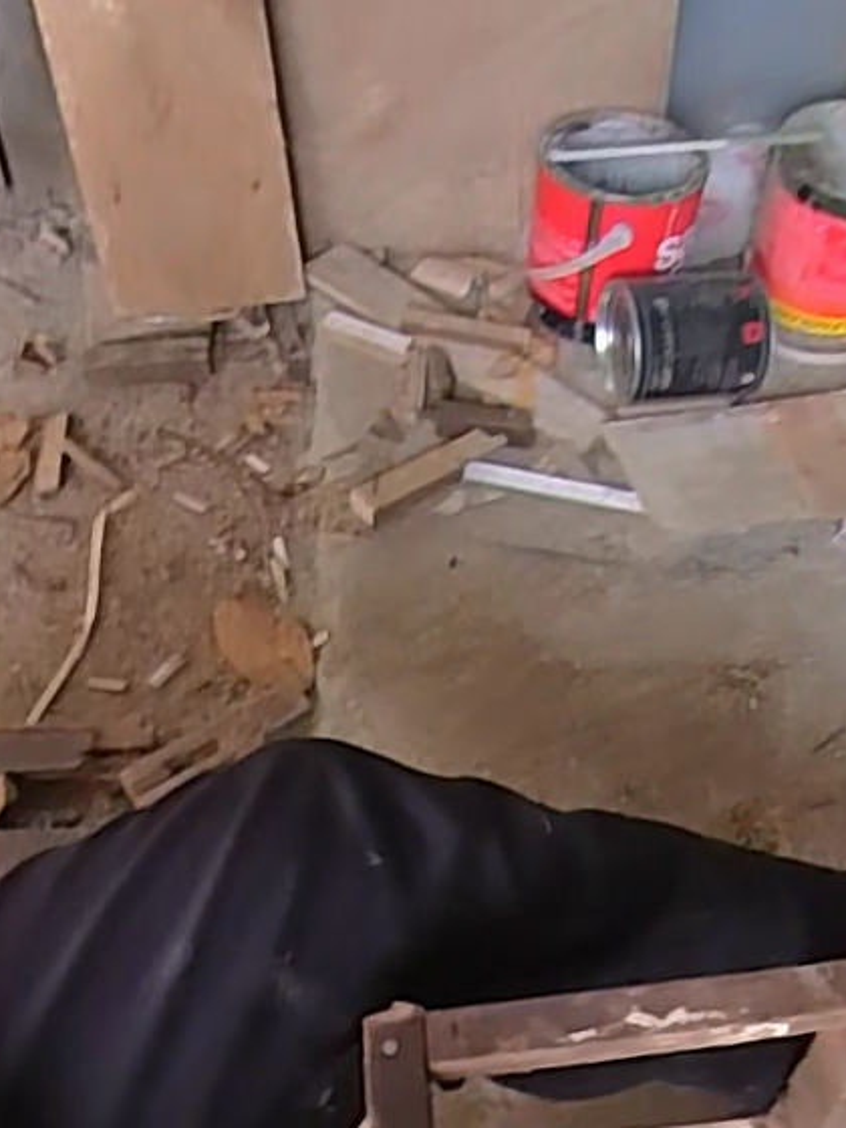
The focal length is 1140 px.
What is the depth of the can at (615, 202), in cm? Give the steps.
Opposite edges: (590, 109), (590, 324)
Real span ≈ 20.2 cm
Span in the image = 324 - 109 = 215 px
Depth = focal length · real span / span in the image = 1140 · 20.2 / 215 = 107.1 cm
